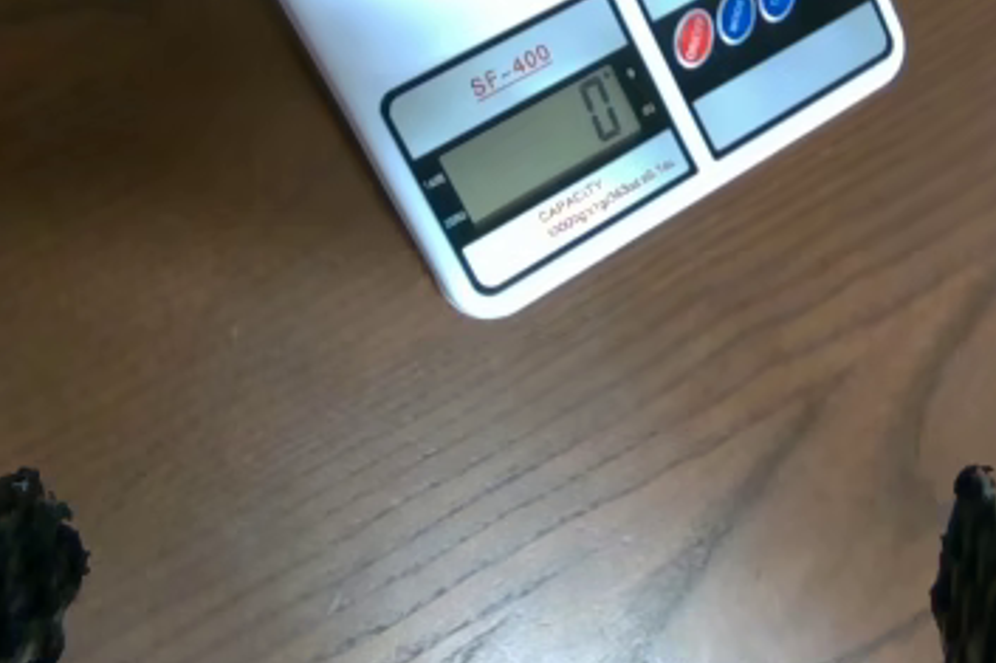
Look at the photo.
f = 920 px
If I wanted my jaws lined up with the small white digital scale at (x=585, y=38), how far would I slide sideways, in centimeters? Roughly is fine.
right by 2 cm
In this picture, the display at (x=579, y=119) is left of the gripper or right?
right
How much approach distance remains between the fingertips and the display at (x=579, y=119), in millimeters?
148 mm
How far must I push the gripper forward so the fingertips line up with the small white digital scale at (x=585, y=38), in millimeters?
157 mm
